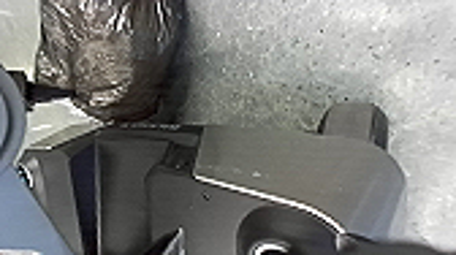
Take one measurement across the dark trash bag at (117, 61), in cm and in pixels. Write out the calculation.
True size ≈ 24.1 cm
Opposite edges: (36, 61), (169, 61)
Size in pixels = 169 − 36 = 133 px
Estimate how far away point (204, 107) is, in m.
0.55
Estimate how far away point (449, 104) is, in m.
0.32
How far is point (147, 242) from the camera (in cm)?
37.0
